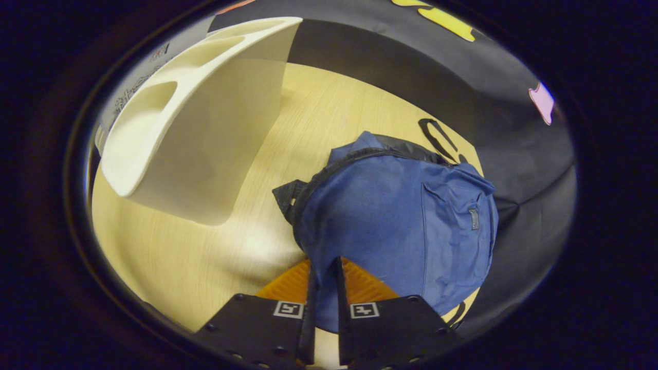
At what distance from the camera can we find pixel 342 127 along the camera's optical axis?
0.901 ft

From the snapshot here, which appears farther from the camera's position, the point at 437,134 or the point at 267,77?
the point at 437,134

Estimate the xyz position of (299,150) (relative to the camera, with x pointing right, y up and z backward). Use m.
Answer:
(-0.040, 0.085, -0.238)

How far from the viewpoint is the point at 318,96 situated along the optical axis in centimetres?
29.7

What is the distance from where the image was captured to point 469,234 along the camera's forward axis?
0.753 ft

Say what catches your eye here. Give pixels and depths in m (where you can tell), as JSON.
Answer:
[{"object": "wooden table", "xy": [169, 257]}, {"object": "blue schoolbag", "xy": [401, 216], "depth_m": 0.208}, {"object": "black strap", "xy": [432, 139], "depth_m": 0.343}, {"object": "cream bookshelf", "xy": [205, 128], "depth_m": 0.079}]

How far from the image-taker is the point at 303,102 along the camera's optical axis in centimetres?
28.0

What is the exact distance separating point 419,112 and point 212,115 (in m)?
0.516

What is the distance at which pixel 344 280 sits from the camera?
109 mm

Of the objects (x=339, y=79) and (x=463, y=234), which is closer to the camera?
(x=463, y=234)

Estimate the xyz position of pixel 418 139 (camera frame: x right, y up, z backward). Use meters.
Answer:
(0.209, 0.160, -0.324)

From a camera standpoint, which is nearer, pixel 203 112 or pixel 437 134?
pixel 203 112

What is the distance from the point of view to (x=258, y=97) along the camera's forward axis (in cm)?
13.7

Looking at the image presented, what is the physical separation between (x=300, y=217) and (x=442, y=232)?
21.4cm

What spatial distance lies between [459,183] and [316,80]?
42.3 cm

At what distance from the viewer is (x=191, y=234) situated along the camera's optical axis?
0.533 feet

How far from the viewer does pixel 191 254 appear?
0.506 ft

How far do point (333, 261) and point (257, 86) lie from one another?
8.41 inches
